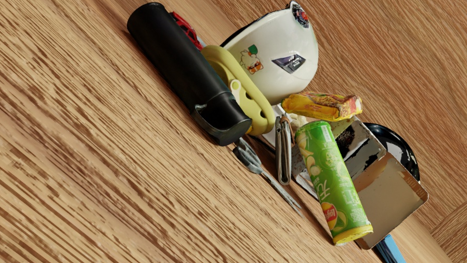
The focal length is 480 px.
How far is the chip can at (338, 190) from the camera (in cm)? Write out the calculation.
Edge pixels: (309, 122), (354, 239)
Real size across the view ~ 22.4 cm
Size in pixels = sqrt((354 - 309)**2 + (239 - 122)**2) = 125 px
Depth = focal length * real size / size in pixels = 480 * 22.4 / 125 = 86.0 cm
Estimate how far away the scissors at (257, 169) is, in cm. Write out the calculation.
Edge pixels: (235, 144), (304, 217)
Real size across the view ~ 16.1 cm
Size in pixels = sqrt((304 - 235)**2 + (217 - 144)**2) = 100 px
Depth = focal length * real size / size in pixels = 480 * 16.1 / 100 = 77.3 cm
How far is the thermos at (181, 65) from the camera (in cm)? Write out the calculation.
Edge pixels: (138, 7), (238, 139)
Real size across the view ~ 24.3 cm
Size in pixels = sqrt((238 - 138)**2 + (139 - 7)**2) = 166 px
Depth = focal length * real size / size in pixels = 480 * 24.3 / 166 = 70.3 cm
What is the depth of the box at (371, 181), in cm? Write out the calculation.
Edge pixels: (295, 144), (383, 238)
Real size across the view ~ 26.4 cm
Size in pixels = sqrt((383 - 295)**2 + (238 - 144)**2) = 129 px
Depth = focal length * real size / size in pixels = 480 * 26.4 / 129 = 98.2 cm
